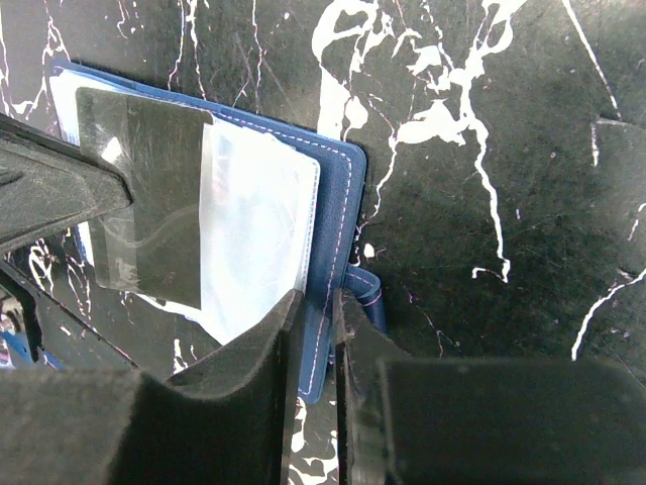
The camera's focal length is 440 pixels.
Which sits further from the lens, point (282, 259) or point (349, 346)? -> point (282, 259)
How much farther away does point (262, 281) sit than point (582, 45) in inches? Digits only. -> 2.7
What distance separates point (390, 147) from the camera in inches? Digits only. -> 5.0
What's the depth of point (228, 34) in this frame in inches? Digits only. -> 5.7
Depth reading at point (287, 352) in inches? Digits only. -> 3.9
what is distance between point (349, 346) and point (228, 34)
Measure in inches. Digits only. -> 4.3
